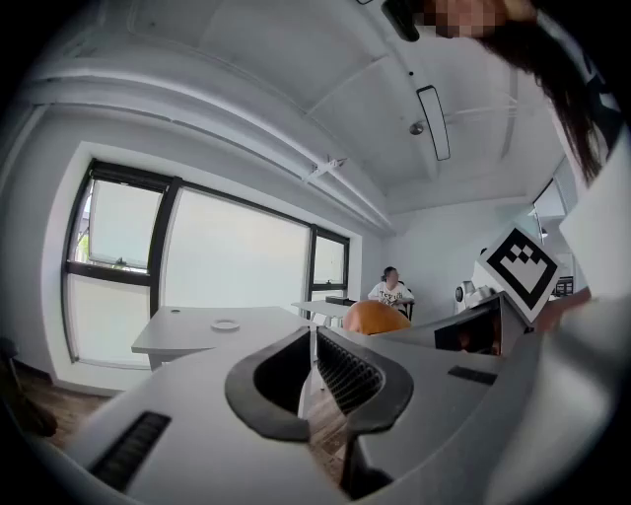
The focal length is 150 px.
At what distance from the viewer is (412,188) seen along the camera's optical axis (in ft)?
8.707

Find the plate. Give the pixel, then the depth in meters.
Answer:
(227, 324), 0.634 meters

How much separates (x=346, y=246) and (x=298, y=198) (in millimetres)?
1279

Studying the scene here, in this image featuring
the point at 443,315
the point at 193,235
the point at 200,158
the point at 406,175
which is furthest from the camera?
the point at 406,175

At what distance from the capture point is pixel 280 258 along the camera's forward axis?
5.464ft

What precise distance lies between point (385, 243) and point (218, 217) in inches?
114.54

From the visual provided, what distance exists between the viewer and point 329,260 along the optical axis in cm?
219.6

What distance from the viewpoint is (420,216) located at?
8.245ft

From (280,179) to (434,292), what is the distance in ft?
9.634

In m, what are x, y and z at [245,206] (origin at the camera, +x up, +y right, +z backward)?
(0.466, -0.708, -1.375)

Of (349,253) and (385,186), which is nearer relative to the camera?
(349,253)

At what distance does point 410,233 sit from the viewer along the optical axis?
2606 mm

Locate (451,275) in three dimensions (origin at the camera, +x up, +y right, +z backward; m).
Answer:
(-0.393, 2.337, -2.027)

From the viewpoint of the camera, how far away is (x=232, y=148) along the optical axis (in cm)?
93.8

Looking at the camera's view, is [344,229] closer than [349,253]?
Yes

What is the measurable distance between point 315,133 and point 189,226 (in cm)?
177.1

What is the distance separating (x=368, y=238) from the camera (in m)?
2.508

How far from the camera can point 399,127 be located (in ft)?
5.129
